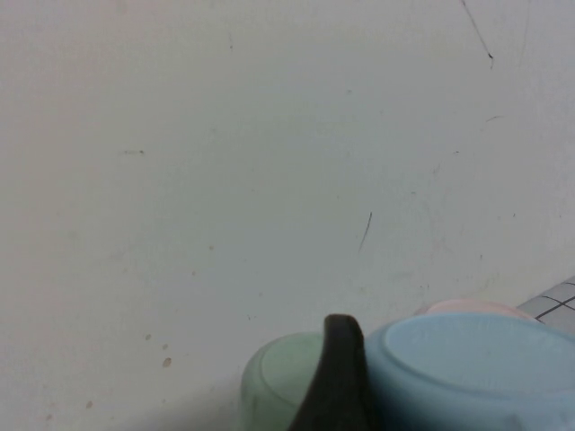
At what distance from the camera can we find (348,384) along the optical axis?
9.2cm

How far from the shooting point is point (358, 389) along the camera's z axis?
3.63 inches

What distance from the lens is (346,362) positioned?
99 millimetres

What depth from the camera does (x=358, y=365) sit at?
0.324 ft

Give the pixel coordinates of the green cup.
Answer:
(270, 387)

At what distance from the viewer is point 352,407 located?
0.087 m
